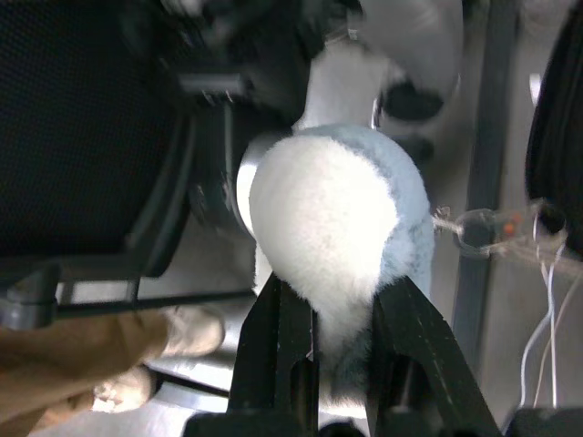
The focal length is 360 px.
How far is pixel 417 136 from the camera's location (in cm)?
74.5

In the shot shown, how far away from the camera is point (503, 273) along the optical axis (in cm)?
73.6

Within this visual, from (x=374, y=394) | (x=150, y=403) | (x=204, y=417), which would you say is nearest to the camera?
(x=204, y=417)

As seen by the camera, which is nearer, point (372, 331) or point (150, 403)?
point (372, 331)

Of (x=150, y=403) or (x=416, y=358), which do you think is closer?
(x=416, y=358)

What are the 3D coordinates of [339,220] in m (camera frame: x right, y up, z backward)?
(0.010, 0.000, -0.068)

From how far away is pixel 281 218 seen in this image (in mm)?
73

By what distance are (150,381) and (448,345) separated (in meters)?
0.82

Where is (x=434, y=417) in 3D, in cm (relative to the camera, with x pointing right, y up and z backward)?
(2.4, -3.2, -5.8)

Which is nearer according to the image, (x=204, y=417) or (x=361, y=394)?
(x=204, y=417)

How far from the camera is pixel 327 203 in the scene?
0.225 feet

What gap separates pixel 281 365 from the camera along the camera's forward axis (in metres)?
0.06

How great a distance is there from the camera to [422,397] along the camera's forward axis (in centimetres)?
6.2

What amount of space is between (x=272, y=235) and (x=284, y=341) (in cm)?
2.1

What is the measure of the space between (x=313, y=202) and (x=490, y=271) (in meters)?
0.80

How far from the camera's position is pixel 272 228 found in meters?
0.07

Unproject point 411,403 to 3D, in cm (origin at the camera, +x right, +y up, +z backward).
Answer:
(2.3, -3.4, -6.4)

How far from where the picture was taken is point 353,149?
70mm

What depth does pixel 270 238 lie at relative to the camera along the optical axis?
75 mm

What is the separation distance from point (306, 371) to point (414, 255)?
0.108 feet

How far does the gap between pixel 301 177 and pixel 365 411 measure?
5.3 centimetres

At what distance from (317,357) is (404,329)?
0.02m

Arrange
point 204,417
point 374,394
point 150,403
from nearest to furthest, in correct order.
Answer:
point 204,417, point 374,394, point 150,403
